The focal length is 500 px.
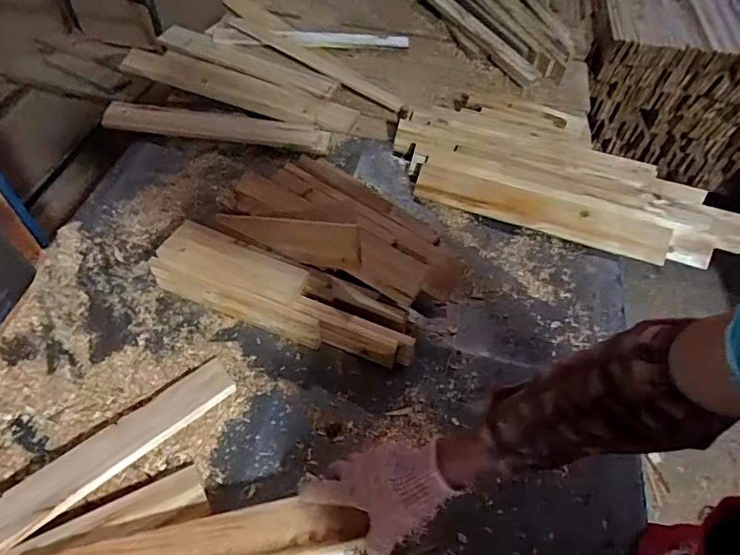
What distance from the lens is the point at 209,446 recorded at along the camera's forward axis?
67.1 cm

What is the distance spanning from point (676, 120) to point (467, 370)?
1247 mm

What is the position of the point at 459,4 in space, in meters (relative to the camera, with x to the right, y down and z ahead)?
(0.228, -0.698, 1.287)

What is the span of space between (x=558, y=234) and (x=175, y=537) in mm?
769

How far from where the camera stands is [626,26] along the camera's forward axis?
1533 mm

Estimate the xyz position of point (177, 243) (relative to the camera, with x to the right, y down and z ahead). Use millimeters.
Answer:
(-305, -54, 775)

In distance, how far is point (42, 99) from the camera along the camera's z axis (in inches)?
75.36

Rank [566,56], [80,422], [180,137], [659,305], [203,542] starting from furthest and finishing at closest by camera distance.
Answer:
[659,305] > [566,56] > [180,137] > [80,422] > [203,542]

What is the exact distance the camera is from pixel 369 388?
0.738 meters

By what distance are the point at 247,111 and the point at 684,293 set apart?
1.497 meters

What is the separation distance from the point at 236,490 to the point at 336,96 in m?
0.849

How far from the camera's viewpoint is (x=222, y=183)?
99.2 cm

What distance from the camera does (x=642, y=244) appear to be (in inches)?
35.20

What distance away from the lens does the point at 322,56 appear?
46.81 inches

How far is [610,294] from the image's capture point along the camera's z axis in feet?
2.845

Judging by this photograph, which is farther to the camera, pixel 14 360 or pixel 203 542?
pixel 14 360

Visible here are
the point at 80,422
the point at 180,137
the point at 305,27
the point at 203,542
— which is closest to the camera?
the point at 203,542

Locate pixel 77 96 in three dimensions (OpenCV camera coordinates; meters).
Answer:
(-1.148, -0.709, 1.905)

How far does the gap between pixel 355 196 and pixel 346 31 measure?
2.158 feet

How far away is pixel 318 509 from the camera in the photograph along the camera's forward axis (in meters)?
0.558

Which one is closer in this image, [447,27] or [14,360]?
[14,360]

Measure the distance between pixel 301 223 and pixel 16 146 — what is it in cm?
178.3

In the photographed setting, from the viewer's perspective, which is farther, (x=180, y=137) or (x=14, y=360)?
(x=180, y=137)
